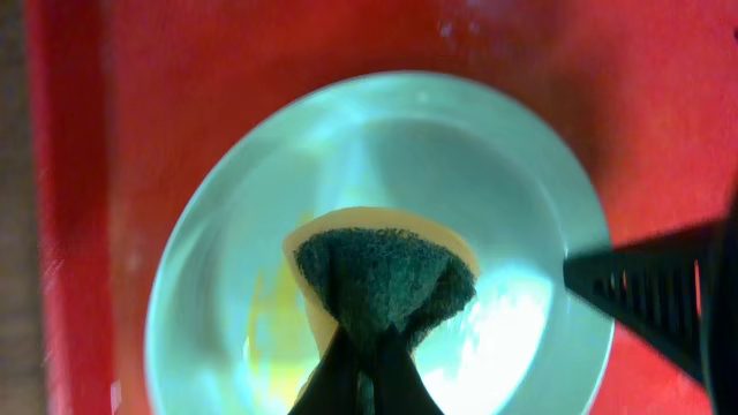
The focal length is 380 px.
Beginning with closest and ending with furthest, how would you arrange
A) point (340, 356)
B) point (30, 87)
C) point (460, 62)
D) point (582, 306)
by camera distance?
point (340, 356), point (30, 87), point (460, 62), point (582, 306)

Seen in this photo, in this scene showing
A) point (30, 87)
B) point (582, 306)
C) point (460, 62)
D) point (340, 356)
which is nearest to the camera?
point (340, 356)

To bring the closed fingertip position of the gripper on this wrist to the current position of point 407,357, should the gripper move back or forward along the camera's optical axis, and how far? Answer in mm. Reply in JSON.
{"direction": "back", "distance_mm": 21}

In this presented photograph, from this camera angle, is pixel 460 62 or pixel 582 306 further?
pixel 582 306

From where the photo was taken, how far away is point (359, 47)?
5.94 inches

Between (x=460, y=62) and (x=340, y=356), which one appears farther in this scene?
(x=460, y=62)

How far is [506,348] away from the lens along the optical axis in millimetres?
177

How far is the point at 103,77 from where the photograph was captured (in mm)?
129

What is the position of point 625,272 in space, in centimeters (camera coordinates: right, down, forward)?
(10.5, 2.7, 15.3)

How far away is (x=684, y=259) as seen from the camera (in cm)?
13.1

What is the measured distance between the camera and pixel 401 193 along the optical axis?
159 millimetres

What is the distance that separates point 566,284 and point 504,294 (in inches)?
1.24

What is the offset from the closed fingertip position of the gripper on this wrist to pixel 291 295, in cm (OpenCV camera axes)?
(-3.0, 0.1, 5.4)

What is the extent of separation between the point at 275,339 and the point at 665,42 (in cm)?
24.1

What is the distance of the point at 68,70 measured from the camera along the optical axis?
0.126 meters

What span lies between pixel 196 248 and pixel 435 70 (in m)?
0.120

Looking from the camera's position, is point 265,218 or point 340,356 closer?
point 340,356

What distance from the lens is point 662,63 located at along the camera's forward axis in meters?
0.193

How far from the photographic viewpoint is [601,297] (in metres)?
0.163

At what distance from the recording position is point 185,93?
13.6 cm

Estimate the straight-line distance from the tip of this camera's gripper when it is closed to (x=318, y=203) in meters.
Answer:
0.069

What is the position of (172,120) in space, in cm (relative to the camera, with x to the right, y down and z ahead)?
(-7.2, -3.2, 13.5)

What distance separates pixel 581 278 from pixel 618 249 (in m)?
0.023

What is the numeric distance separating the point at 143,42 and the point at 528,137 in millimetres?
158

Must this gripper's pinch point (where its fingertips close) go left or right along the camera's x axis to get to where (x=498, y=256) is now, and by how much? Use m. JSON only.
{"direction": "right", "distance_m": 0.060}

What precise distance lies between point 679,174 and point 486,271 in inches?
5.04

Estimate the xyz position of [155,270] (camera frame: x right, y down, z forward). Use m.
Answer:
(-0.079, 0.023, 0.137)
